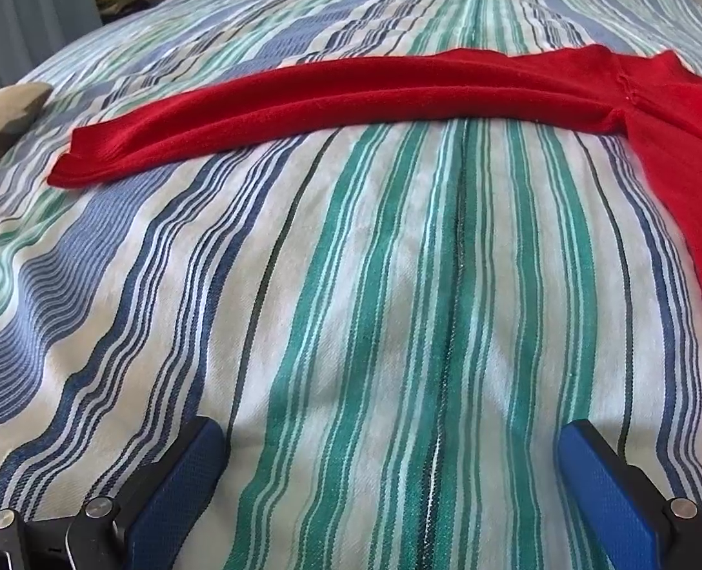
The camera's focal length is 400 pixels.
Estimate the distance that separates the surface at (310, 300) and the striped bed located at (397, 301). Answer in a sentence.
The straight-line distance between the surface at (310, 300) and the striped bed located at (397, 301) is 2.5 cm.
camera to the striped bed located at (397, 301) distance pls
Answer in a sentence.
The striped bed located at (397, 301) lies at roughly 11.1 cm from the camera.
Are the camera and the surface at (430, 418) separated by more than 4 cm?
Yes.
